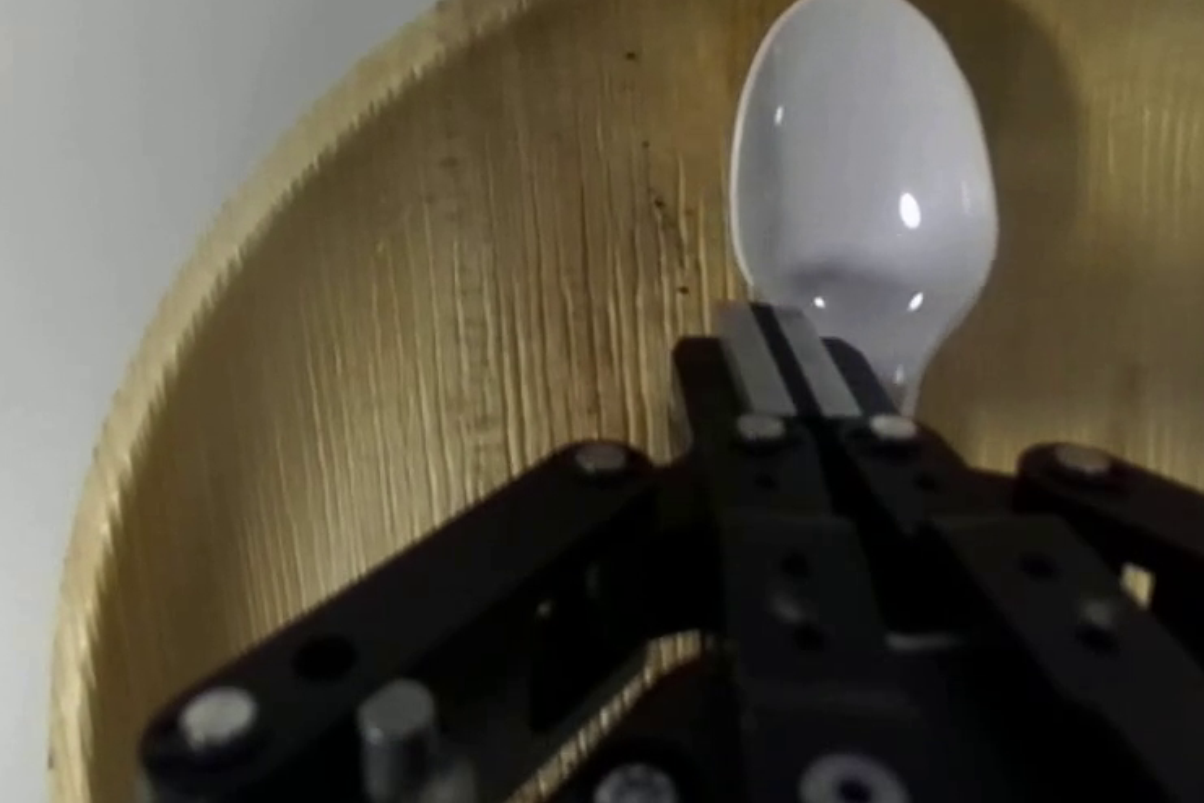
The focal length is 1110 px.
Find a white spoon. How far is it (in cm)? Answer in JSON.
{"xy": [866, 151], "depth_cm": 16.9}
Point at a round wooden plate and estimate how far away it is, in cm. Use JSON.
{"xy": [429, 312], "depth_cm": 18.2}
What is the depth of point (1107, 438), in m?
0.171
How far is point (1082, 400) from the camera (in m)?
0.172
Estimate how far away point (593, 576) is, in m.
0.110
